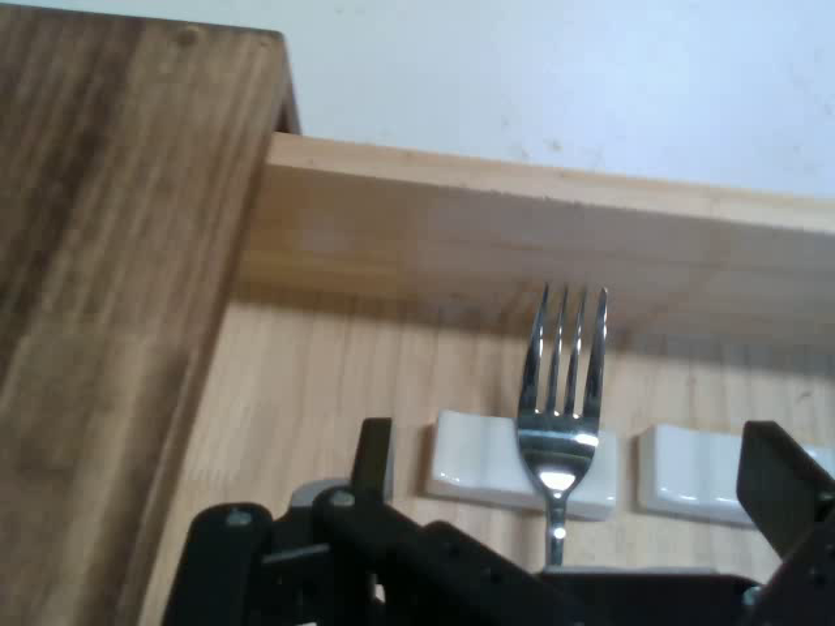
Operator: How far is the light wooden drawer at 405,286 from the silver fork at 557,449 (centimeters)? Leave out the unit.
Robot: 9.7
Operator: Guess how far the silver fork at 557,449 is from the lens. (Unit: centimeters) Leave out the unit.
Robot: 30.5
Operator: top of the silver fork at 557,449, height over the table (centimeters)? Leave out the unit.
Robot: 4.7
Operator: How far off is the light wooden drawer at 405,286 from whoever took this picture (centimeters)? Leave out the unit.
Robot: 34.7
